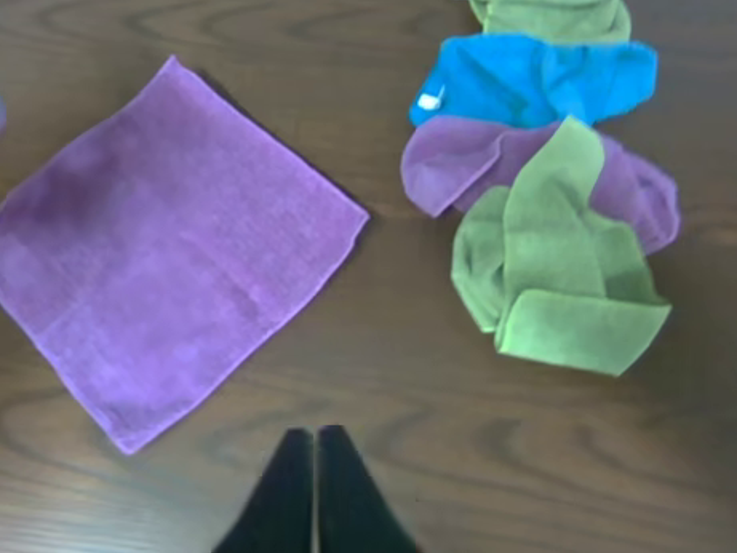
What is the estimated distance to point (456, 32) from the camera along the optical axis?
608 millimetres

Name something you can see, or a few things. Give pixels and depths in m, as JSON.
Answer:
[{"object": "cloth", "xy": [160, 245], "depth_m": 0.480}]

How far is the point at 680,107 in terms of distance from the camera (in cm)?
58.6

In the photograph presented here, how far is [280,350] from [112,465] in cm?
16.7

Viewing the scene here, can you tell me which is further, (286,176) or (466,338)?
(286,176)

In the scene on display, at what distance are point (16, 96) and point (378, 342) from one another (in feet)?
1.586

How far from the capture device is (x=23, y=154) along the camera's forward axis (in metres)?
0.508

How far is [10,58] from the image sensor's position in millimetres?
555

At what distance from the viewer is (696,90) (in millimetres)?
597

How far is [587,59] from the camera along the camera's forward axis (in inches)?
20.89

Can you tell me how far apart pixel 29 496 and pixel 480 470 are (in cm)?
36.6

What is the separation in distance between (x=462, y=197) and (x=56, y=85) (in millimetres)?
462

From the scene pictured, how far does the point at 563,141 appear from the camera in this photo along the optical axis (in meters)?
0.459

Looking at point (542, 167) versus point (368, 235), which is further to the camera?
point (368, 235)

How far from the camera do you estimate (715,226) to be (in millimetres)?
533

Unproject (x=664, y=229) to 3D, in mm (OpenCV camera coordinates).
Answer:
(252, -41, 476)

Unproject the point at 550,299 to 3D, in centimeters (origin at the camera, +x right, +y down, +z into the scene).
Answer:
(14.5, 1.9, 43.8)

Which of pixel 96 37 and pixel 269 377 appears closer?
pixel 269 377
